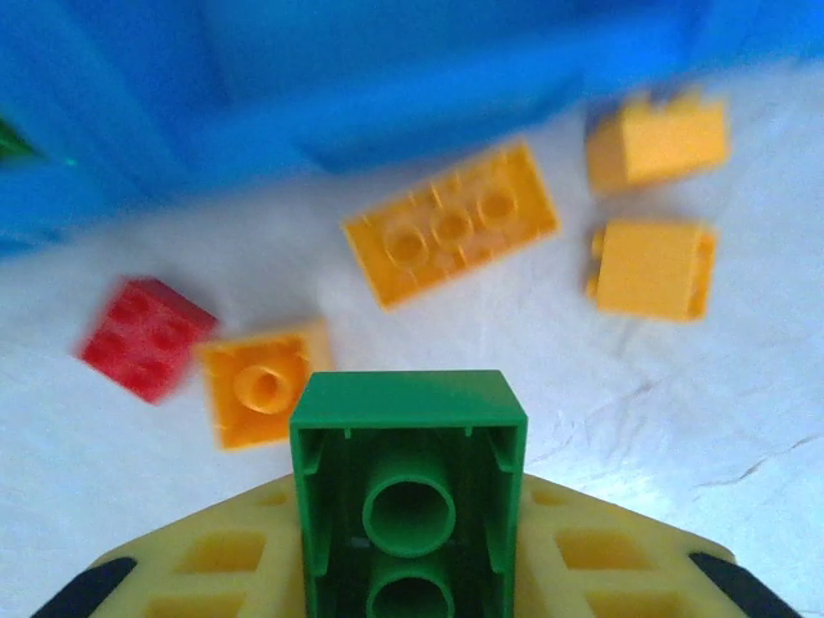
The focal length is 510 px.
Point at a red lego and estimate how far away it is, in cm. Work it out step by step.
Position in the image: (147, 334)
Edges: (117, 382), (177, 292)
Size in the image = √((177 − 117)² + (382 − 292)²) = 108 px
Real size ≈ 3.6 cm
Distance from the camera = focal length × real size ÷ size in the image = 510 × 3.6 ÷ 108 = 17.0 cm
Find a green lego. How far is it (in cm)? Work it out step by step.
Position in the image: (407, 457)
Edges: (298, 494), (519, 494)
Size in the image = 519 − 298 = 221 px
Real size ≈ 2.9 cm
Distance from the camera = focal length × real size ÷ size in the image = 510 × 2.9 ÷ 221 = 6.7 cm
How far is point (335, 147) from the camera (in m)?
0.134
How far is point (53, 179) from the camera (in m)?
0.122
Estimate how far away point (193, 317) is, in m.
0.171
